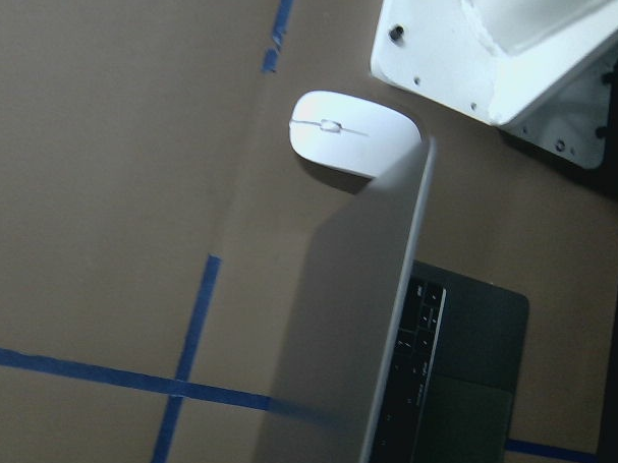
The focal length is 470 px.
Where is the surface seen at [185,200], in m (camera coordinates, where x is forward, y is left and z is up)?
(0.329, 0.086, 0.021)

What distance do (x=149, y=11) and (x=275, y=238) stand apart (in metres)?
0.183

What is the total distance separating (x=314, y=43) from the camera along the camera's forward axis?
0.376m

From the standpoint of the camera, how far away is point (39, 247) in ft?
0.966

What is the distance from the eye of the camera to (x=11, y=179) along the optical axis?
0.293 m

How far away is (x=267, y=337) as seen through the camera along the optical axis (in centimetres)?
33.9

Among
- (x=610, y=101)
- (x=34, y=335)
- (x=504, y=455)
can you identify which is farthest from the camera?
(x=610, y=101)

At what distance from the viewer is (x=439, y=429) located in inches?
14.73

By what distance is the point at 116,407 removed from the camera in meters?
0.300

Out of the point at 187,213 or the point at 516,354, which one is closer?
the point at 187,213

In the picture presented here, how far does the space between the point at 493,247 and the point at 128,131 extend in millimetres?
310

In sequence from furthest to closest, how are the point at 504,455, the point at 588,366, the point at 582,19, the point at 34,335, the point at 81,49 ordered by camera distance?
the point at 588,366
the point at 504,455
the point at 582,19
the point at 81,49
the point at 34,335

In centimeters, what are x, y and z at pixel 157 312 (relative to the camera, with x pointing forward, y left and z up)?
(31.5, 10.1, -5.4)

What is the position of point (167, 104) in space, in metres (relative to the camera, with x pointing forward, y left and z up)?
(0.331, 0.099, 0.089)

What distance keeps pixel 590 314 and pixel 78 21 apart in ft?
1.602

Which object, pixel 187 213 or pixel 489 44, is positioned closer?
pixel 187 213

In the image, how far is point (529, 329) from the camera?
0.421 metres

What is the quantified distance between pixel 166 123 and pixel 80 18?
0.087 meters

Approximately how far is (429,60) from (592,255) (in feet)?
0.798

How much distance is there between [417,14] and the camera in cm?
40.3

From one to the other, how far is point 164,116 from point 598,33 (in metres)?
0.316

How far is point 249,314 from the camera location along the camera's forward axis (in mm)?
336
